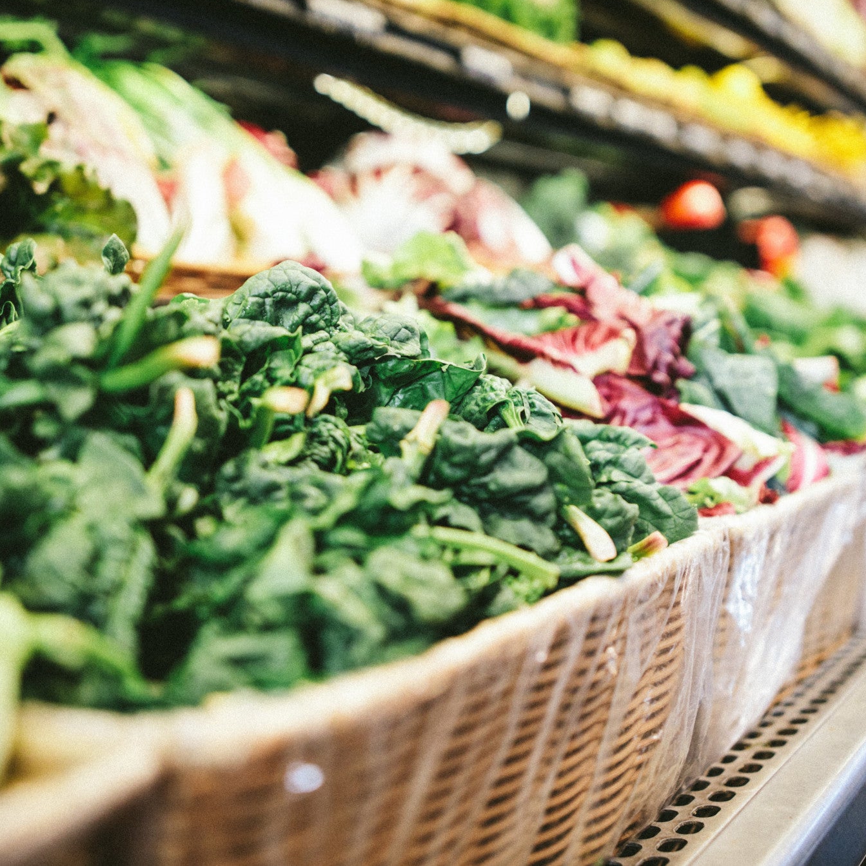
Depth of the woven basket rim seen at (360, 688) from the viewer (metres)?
0.427
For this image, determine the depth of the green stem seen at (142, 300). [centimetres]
51.2
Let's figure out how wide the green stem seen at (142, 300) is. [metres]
0.009
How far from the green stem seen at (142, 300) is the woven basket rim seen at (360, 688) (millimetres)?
208
